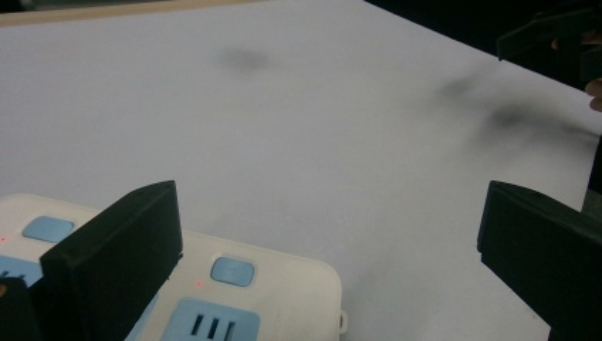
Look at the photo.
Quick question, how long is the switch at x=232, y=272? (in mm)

19 millimetres

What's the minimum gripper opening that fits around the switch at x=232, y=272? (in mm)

11 millimetres

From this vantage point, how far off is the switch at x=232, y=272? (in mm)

140 millimetres

